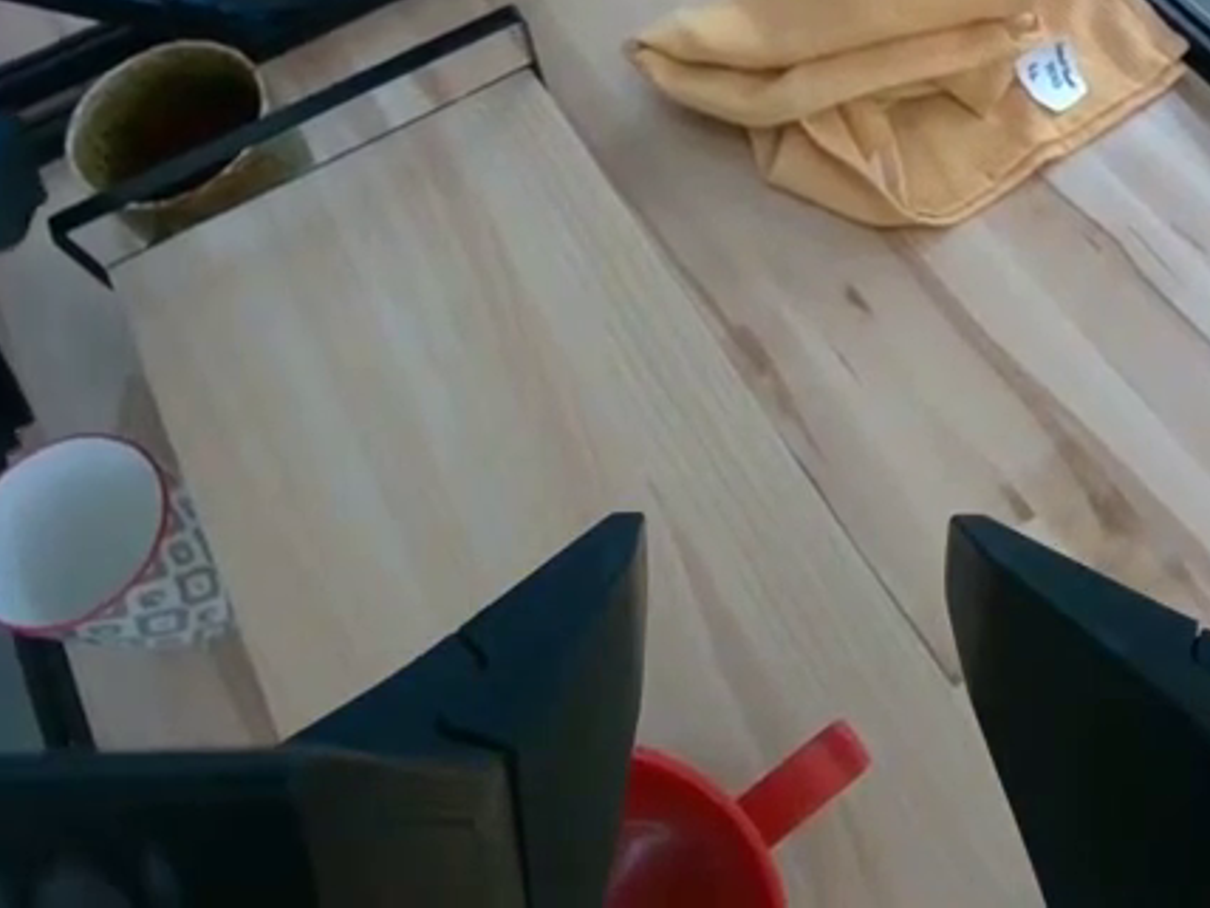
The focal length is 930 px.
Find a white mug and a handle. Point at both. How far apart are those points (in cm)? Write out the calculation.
White mug: pixel (74, 553), depth ≈ 37.5 cm
Handle: pixel (829, 762), depth ≈ 21.9 cm
Offset across the image ≈ 29.5 cm
Depth offset = 37.5 − 21.9 = 15.6 cm
Total distance = √(offset across the image² + depth offset²) = √(29.5² + 15.6²) = 33.4 cm
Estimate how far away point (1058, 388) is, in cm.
50.1
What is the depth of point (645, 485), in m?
0.333
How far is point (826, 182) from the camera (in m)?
0.542
